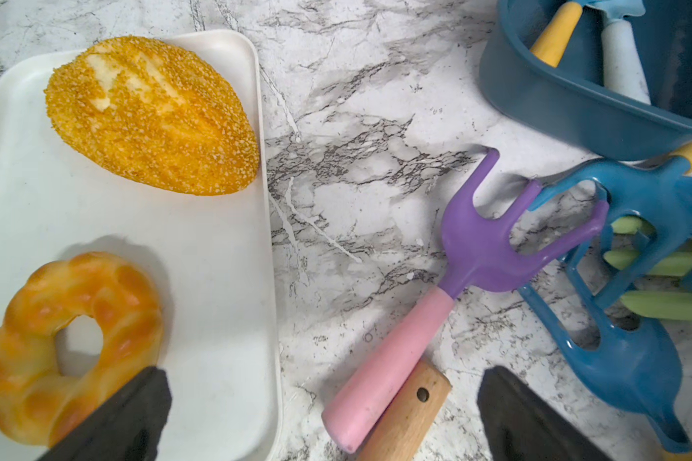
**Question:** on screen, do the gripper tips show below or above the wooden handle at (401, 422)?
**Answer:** above

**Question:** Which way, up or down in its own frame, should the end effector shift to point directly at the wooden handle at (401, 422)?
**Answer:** down

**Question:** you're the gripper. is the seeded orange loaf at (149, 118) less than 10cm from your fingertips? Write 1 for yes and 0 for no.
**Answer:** 0

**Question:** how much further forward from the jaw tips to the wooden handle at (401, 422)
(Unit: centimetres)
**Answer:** 4.7cm

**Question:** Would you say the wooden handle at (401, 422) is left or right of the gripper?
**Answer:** right

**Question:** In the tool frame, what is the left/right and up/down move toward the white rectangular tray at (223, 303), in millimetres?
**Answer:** left by 62mm, then down by 72mm

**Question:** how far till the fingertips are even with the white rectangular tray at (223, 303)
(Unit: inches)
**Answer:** 4.1in

